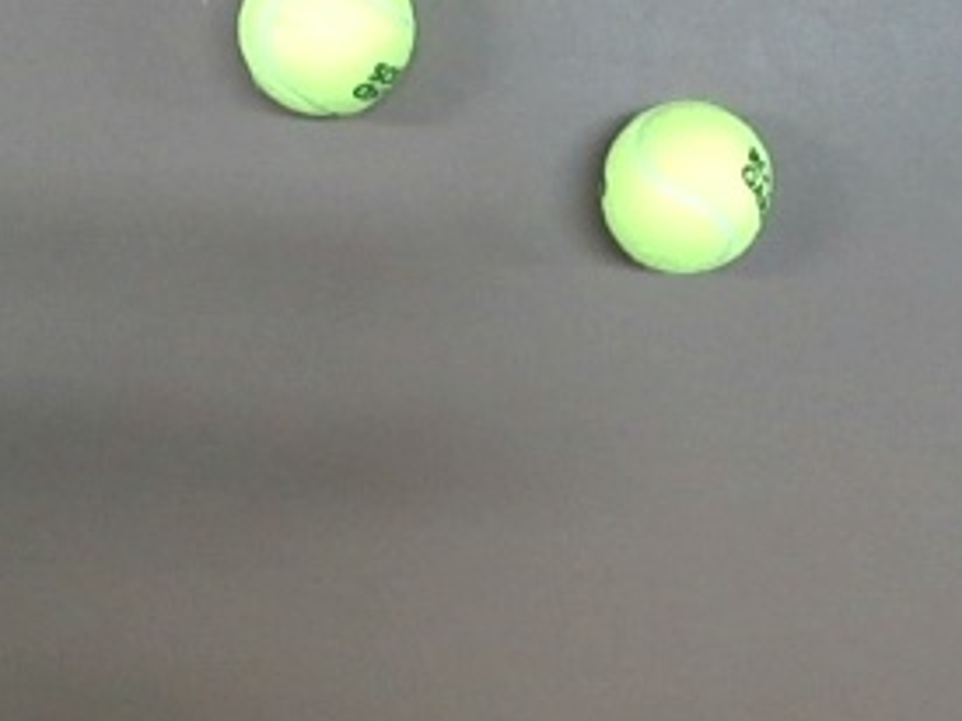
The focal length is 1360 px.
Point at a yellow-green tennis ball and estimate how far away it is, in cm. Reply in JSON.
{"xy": [330, 8], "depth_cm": 50.1}
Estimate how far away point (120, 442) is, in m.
0.586
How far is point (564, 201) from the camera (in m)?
0.575
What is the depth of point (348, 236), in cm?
57.5
